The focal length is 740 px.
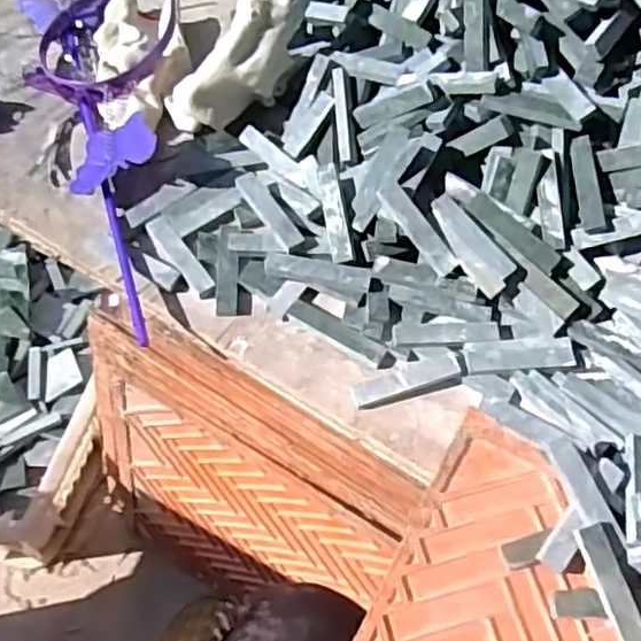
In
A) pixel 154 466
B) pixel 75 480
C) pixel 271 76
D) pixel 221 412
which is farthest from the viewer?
pixel 75 480

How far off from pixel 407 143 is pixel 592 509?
227mm

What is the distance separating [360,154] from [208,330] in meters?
0.148

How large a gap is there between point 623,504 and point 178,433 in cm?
37.1

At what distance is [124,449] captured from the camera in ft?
2.358

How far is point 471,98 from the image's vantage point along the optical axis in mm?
444

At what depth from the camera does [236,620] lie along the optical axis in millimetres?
472

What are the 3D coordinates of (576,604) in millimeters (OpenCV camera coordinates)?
(123, 136, 360)

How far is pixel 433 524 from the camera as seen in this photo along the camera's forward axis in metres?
0.390

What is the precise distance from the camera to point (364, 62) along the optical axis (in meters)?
0.472

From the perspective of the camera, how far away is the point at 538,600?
375mm

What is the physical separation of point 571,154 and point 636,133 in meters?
0.039

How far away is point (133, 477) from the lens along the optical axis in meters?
0.742

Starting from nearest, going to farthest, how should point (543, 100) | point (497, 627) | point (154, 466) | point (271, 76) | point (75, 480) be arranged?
point (497, 627) → point (543, 100) → point (271, 76) → point (154, 466) → point (75, 480)

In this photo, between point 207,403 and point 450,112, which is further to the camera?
point 207,403

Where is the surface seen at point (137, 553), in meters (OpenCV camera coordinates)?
(-0.200, 0.253, 0.832)

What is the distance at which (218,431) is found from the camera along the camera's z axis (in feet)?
1.957

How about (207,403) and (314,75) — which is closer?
(314,75)

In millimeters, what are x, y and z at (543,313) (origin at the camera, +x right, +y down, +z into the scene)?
(132, -5, 435)

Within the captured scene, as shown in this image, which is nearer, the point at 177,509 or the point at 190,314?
the point at 190,314

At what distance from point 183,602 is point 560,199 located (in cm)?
59.7

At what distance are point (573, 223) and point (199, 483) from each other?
40.4 cm

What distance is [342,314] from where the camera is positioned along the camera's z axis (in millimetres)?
448
